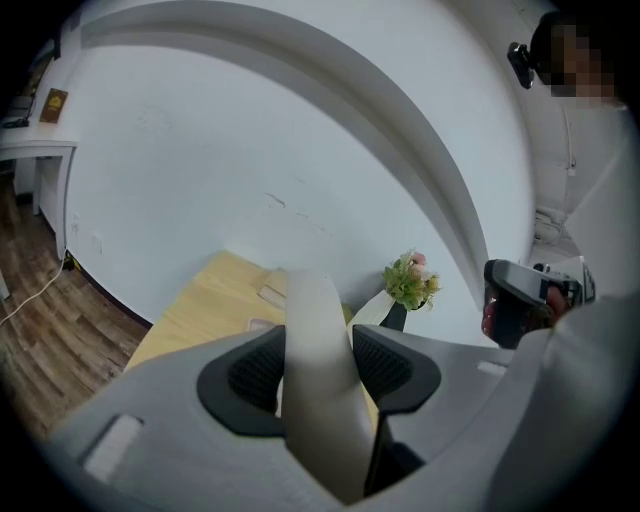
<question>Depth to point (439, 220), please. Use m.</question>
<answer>About 0.681 m.</answer>
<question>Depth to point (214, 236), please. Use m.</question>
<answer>About 0.481 m.</answer>
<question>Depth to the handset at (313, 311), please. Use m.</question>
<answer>About 0.119 m.</answer>
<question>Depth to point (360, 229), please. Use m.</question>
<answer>About 0.598 m.</answer>
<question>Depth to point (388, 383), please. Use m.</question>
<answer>About 0.067 m.</answer>
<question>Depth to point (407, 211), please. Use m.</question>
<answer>About 0.619 m.</answer>
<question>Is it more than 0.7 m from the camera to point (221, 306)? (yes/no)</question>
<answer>No.</answer>
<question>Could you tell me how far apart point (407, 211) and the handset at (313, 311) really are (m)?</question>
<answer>About 0.687 m.</answer>
